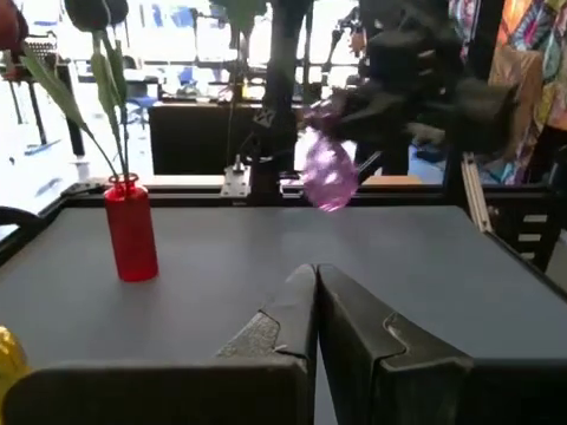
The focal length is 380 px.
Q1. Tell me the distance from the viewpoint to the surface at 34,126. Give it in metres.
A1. approximately 4.019 m

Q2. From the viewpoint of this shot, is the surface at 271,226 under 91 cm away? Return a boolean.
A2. true

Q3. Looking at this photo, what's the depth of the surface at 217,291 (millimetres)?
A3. approximately 466 mm

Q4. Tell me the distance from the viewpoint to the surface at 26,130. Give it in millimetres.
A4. approximately 4064 mm

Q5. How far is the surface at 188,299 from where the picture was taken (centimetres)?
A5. approximately 44.9 cm

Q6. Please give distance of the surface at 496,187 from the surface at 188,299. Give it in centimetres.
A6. approximately 66.7 cm

